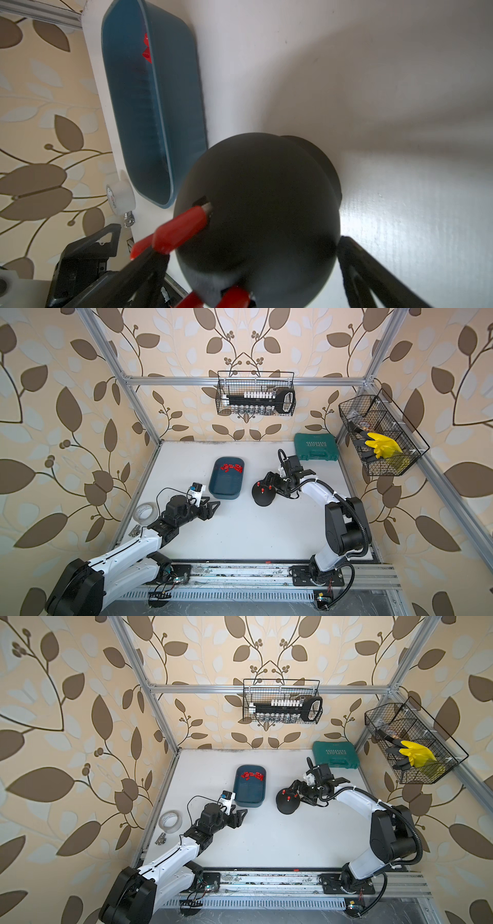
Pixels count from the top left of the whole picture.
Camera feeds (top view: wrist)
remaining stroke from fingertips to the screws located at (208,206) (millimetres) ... 6
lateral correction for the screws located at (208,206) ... left
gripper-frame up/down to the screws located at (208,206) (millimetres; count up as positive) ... +23
